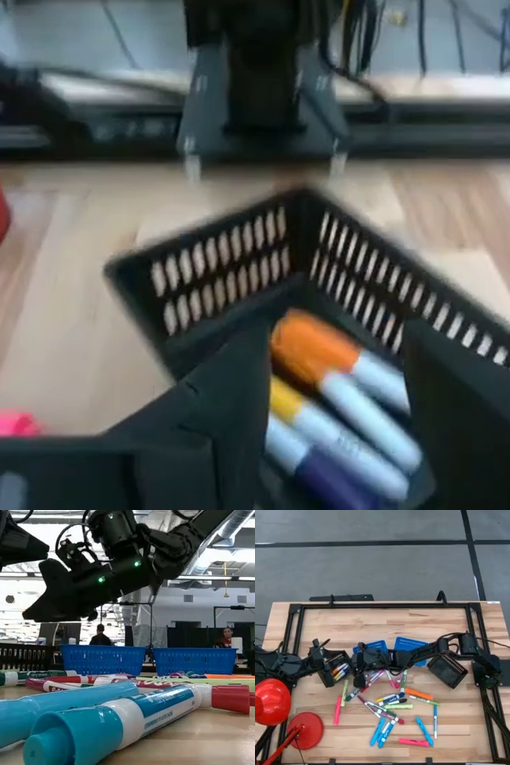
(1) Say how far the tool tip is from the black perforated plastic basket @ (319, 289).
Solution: approximately 14.1 cm
